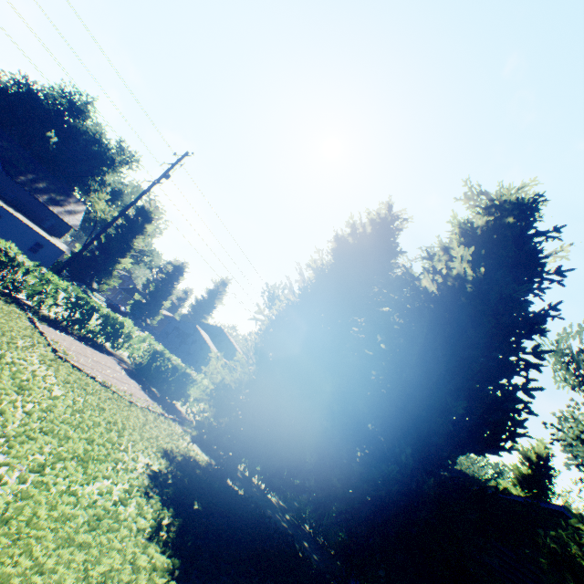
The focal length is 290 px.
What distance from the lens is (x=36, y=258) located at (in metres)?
37.5

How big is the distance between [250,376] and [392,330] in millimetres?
5529

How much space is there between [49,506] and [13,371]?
168 inches

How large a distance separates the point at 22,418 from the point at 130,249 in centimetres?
3978

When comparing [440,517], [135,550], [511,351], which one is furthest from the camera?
[511,351]

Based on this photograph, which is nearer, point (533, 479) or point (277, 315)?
point (277, 315)

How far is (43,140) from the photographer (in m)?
44.1

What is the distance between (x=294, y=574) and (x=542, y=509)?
5385 mm

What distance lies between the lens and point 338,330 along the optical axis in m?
9.30

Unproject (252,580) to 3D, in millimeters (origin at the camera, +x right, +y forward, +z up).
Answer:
(-699, 5145, -5088)

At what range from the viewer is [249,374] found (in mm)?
11180

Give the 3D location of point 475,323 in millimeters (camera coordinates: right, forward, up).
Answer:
(4681, 7434, -801)

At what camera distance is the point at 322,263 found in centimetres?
1141

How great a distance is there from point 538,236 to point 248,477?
12946 millimetres

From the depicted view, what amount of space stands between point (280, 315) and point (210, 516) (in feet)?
18.3

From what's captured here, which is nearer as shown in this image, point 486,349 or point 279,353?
point 486,349

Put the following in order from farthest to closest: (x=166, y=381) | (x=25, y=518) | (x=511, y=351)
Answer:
(x=166, y=381) > (x=511, y=351) > (x=25, y=518)

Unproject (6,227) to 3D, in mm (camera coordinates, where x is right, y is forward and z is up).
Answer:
(-33722, 34531, 7608)

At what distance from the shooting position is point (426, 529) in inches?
220

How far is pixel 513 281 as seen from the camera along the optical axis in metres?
8.30

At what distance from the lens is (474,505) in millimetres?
6168

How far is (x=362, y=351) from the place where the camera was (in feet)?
30.8
